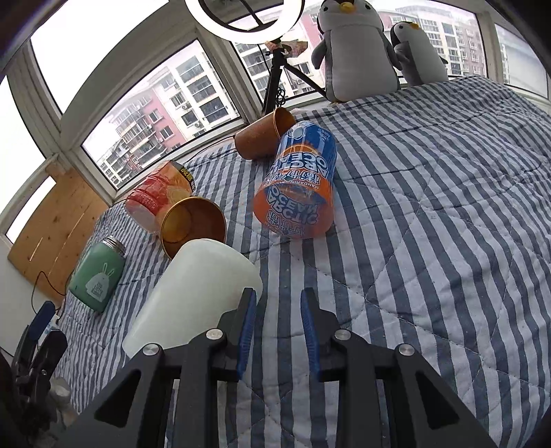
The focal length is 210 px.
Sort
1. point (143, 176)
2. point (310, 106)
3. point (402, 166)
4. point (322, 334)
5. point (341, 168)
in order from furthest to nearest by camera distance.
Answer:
point (143, 176), point (310, 106), point (341, 168), point (402, 166), point (322, 334)

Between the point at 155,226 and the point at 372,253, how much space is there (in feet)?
0.915

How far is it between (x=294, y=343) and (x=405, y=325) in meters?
0.076

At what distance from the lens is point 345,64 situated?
12.32 inches

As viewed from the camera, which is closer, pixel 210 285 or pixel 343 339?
pixel 343 339

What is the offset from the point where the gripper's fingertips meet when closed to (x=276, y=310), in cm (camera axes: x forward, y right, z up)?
(2.4, -0.1, -1.7)

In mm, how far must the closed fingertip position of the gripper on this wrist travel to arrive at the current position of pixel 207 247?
55

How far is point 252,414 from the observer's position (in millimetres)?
106

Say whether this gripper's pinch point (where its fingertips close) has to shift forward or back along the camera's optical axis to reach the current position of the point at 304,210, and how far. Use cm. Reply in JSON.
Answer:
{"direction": "forward", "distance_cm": 2.6}

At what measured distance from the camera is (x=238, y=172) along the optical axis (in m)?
0.319

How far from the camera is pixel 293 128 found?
7.77 inches

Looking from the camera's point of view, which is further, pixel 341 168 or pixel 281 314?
pixel 341 168

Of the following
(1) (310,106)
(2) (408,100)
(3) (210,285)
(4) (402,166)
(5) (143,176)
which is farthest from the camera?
(5) (143,176)

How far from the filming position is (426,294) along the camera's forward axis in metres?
0.114

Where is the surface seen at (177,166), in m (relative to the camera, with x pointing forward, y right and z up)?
(0.287, -0.152, 0.110)

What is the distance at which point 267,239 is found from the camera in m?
0.204

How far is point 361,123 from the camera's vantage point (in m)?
0.282

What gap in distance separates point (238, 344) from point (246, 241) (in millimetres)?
144

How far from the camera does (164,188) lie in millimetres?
265

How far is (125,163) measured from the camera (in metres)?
0.618

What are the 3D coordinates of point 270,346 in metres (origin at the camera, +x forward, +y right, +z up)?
(0.137, -0.004, -0.075)

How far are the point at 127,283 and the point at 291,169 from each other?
0.936ft

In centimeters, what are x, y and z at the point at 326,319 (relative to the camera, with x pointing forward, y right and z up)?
(9.1, 2.3, -3.7)

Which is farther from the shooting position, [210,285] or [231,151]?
[231,151]

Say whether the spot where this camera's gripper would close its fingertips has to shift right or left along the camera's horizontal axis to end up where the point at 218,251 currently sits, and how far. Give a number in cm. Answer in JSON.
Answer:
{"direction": "left", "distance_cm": 3.8}

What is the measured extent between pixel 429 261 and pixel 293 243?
116mm

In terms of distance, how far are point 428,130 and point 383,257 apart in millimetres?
224
